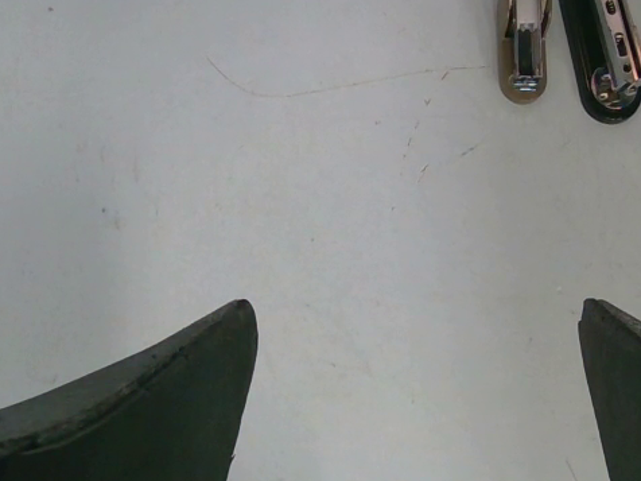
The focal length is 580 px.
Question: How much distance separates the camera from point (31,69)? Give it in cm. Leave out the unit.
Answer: 36.2

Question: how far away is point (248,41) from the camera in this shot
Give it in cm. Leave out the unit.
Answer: 35.1

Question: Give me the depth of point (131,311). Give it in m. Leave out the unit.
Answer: 0.345

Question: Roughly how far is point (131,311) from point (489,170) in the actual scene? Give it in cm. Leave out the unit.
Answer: 21.9

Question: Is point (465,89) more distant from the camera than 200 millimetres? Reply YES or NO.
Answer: YES

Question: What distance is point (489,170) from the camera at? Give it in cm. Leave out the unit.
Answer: 33.2

